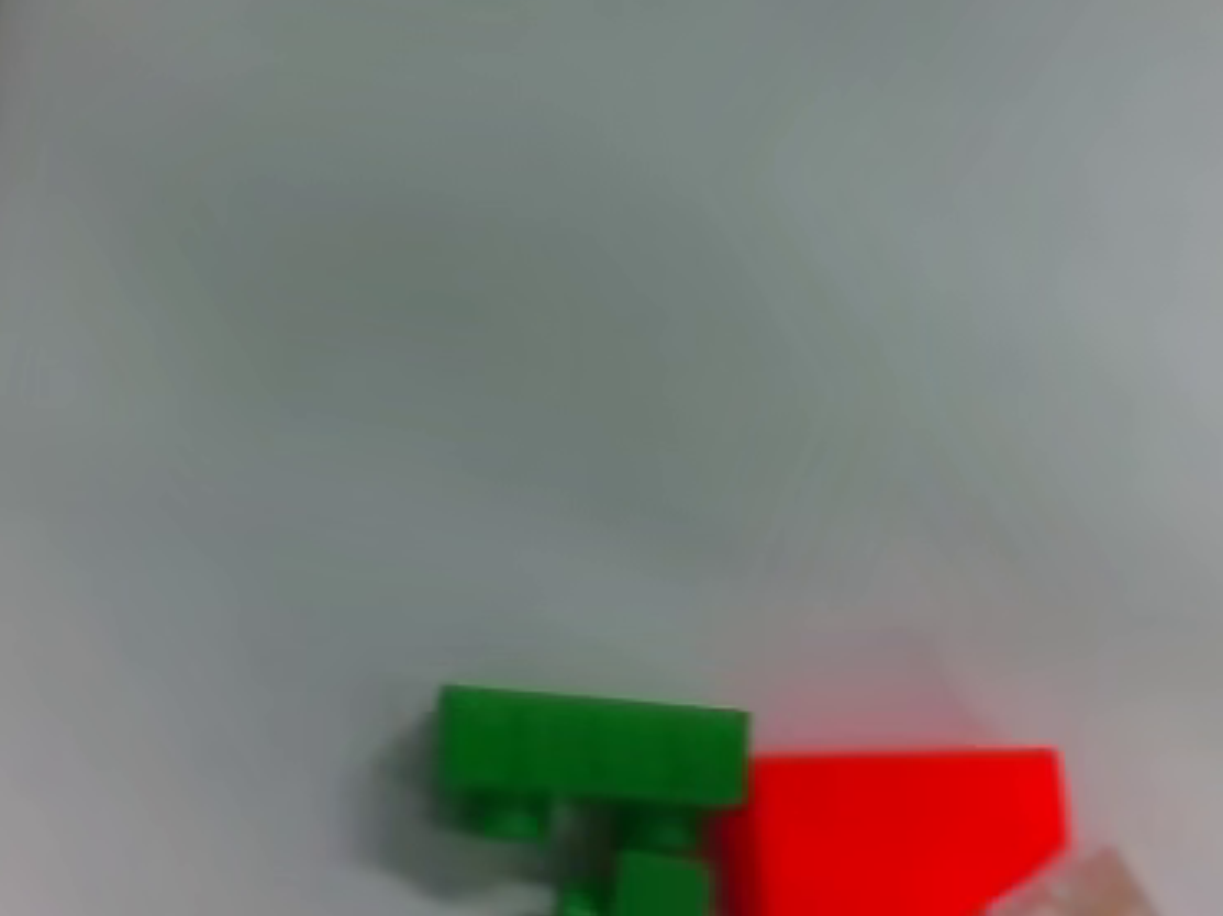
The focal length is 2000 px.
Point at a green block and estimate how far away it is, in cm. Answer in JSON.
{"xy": [525, 752], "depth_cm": 20.0}
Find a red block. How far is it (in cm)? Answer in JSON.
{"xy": [855, 855], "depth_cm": 20.0}
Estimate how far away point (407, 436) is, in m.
0.22
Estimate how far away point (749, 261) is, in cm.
23.4
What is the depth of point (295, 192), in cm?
23.2
